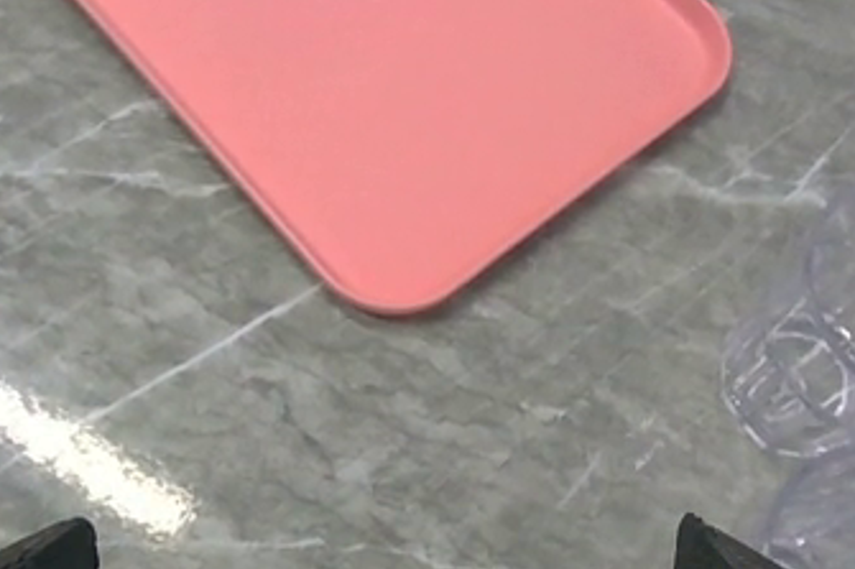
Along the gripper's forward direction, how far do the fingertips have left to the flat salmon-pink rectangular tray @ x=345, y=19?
325 millimeters

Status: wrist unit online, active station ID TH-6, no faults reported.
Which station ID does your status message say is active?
The active station ID is TH-6.

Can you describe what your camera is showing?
A salmon-pink tray lies on a shiny grey marbled surface, with clear plastic-looking items at the right and dark gripper tips at the bottom corners.

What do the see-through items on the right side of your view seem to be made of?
Clear plastic or glass

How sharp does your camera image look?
Slightly blurry

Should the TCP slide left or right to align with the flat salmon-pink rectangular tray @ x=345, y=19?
left

